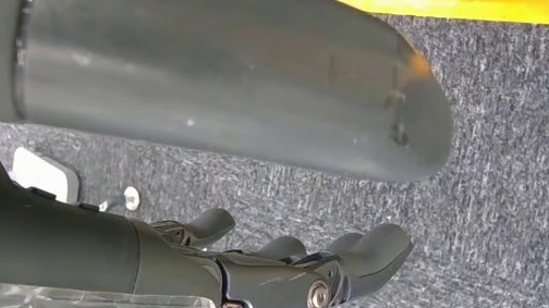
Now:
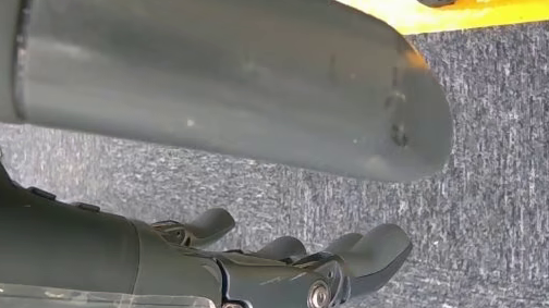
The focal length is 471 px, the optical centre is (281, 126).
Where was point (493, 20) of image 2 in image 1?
[479, 14]
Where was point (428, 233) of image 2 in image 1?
[383, 207]
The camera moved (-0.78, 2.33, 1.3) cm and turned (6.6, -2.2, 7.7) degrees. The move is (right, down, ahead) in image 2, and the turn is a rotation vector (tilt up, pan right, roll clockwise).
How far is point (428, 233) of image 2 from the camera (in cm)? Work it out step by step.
In image 1: (383, 207)
Lens distortion: small
With the camera's turn undone = (383, 207) rotated by (-6.6, 2.2, -7.7) degrees = (419, 249)
Shift in y = 249 − 233 = 16 px
Pixels from centre = 249 − 126 = 123 px
Depth = (focal length × move down − pixels from centre × move ahead) / shift = (471 × 2.33 − 123 × 1.3) / 16 = (1097.43 − 159.9) / 16 = 937.53 / 16 = 58.6 cm
